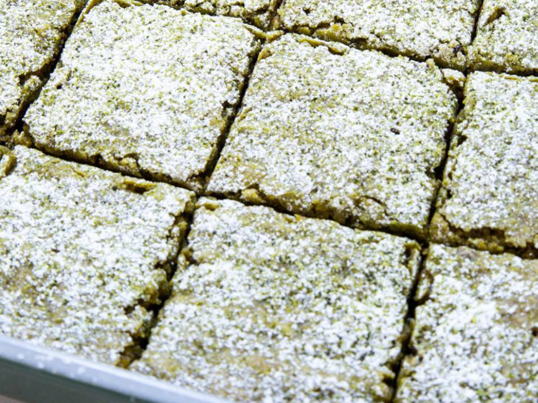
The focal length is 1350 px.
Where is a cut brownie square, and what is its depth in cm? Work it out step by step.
Pixel: (287, 315)
Edge pixels: (172, 296), (402, 335)
Apparent span = √((402 - 172)² + (335 - 296)²) = 233 px
Physical span ≈ 5.5 cm
Depth = focal length × physical span / apparent span = 1350 × 5.5 / 233 = 31.9 cm
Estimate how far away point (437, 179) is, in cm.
33.8
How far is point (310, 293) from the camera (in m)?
0.320
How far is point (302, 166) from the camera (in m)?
0.338
